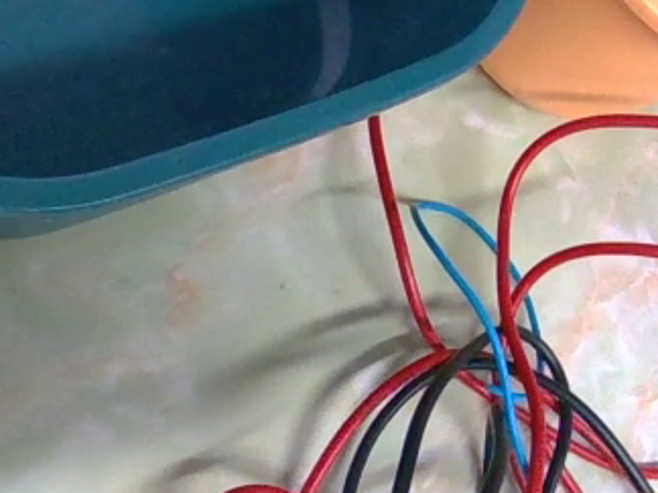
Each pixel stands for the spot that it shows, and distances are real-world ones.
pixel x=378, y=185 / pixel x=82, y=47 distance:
0.084 m
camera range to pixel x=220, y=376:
0.191 m
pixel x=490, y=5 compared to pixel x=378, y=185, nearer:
Pixel x=490, y=5
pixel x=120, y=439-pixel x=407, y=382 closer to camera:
Pixel x=120, y=439
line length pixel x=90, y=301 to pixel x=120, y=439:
0.032 m
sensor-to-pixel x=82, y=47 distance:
0.190 m
